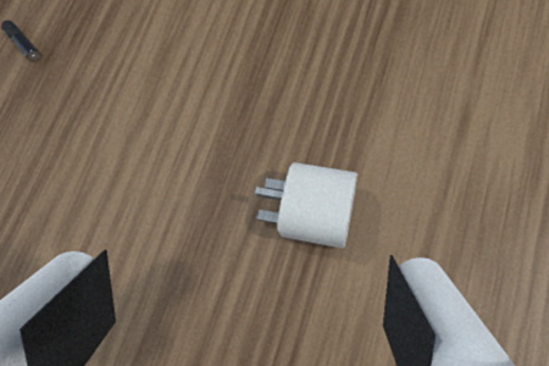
For the fingers to point straight at the battery, how much horizontal and vertical travel is needed, in cm?
left: 21.0 cm, up: 7.8 cm
Does the charger lie left or right of the jaws?
right
What's the camera depth reading for the battery, in cm?
~32.3 cm
L/R offset to the surface at (x=279, y=237) from the tips, in cm?
right: 0.2 cm
